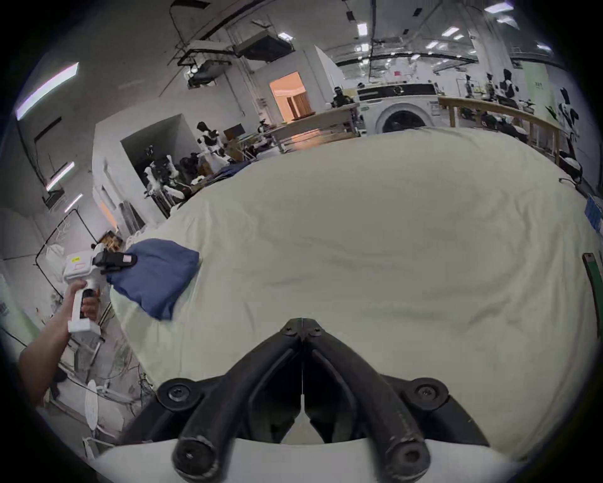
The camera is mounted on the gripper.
1. quick q: the surface at (202,213) under 40 cm from the cam?
nope
2. What's the camera depth reading for the surface at (162,205), in centimetres?
321.6
3. What's the z-distance of the surface at (182,341) from the camera, in centimetres?
20.0
4. Compared with the surface at (287,194), is the surface at (249,331) closer to the camera?
yep
5. How far into the scene is the surface at (247,243), counting from the camera, in centimetres?
33.3
